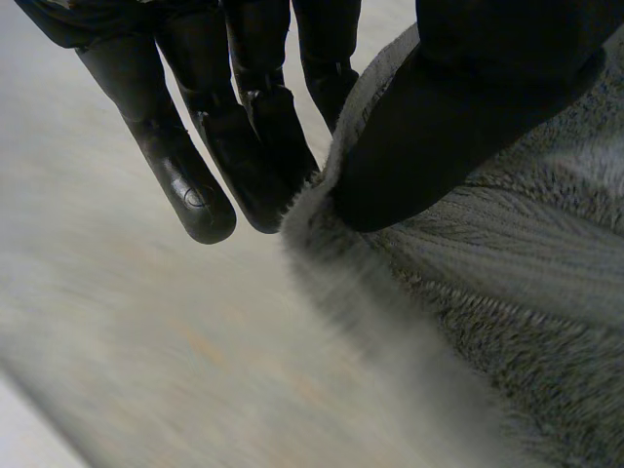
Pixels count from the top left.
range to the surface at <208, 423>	0.514 metres
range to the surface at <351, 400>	0.492 metres
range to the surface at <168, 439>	0.518 metres
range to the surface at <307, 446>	0.490 metres
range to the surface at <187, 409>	0.522 metres
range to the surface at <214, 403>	0.518 metres
